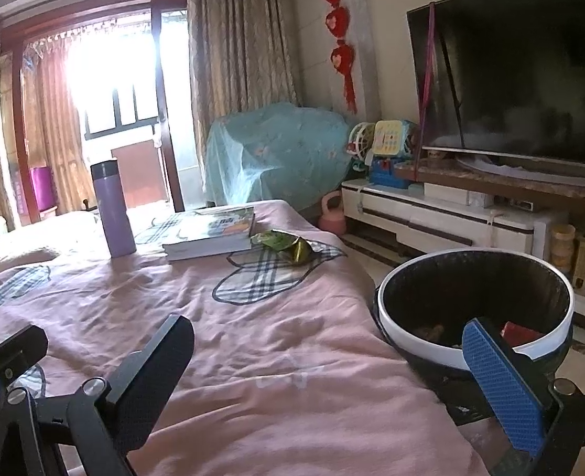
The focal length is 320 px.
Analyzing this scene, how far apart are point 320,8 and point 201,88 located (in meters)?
1.135

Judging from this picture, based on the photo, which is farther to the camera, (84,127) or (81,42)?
(84,127)

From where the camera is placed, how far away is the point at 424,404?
0.631 ft

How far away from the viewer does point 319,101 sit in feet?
7.984

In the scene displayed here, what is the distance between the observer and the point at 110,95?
321.2cm

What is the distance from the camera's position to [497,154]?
1081mm

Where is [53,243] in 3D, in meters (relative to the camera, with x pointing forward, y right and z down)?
(1.357, -1.268, 0.045)

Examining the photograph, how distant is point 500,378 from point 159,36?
298.2 cm

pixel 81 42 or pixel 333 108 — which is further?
pixel 81 42

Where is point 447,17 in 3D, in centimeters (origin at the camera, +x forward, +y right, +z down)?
(104.5, 65.6, -96.7)

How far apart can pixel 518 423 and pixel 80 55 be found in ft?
14.112

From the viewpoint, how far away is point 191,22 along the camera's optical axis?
2086 mm

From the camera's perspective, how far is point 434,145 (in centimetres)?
139.5

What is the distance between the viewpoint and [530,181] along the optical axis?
0.866 metres

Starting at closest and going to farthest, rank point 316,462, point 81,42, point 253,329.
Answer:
point 316,462 → point 253,329 → point 81,42

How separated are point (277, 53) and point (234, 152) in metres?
1.145

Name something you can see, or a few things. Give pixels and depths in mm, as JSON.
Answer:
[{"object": "white-rimmed black bin", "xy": [474, 303], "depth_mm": 351}, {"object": "white cabinet", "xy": [451, 216], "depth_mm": 1156}]

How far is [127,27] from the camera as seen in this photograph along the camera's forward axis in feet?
8.432
